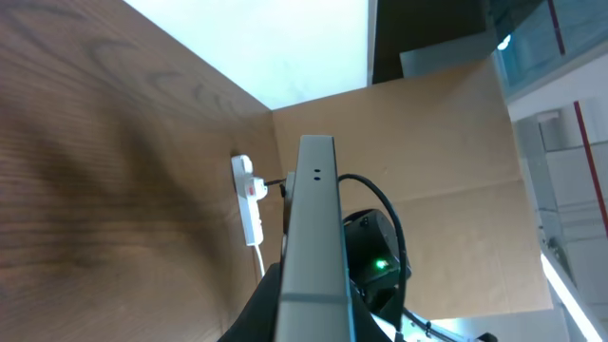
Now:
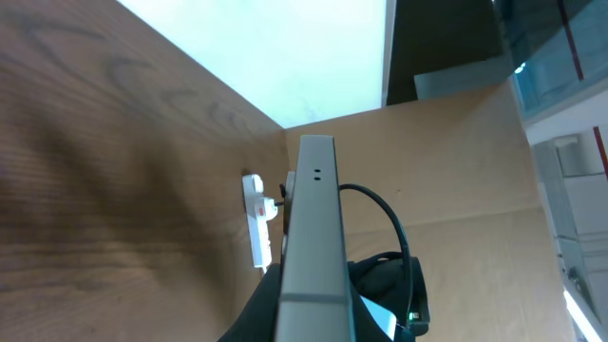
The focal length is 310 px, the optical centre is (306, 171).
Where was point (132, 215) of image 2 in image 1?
[124, 195]
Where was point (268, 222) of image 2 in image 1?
[258, 202]
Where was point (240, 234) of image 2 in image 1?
[232, 213]
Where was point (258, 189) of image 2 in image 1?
[248, 169]
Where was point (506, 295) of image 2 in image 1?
[488, 264]
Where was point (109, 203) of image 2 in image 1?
[101, 184]
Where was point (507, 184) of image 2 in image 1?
[490, 158]
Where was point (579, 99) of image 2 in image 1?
[560, 74]
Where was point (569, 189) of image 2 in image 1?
[550, 163]
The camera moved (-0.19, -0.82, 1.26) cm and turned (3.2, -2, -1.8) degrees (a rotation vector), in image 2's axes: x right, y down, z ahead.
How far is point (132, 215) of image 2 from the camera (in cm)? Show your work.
In image 1: (124, 195)
Lens distortion: small
Corrected for the turn = (124, 195) rotated by (-3.2, 2, 1.8) degrees = (136, 206)
Disparity in y = 206 - 215 = -9 px, too small to triangulate
Depth by eye ≈ 36.4 cm
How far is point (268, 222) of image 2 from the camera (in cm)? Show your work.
In image 1: (258, 202)
Lens distortion: small
Corrected for the turn = (258, 202) rotated by (-3.2, 2, 1.8) degrees = (268, 218)
Disparity in y = 218 - 222 = -4 px, too small to triangulate
Depth by eye ≈ 81.7 cm
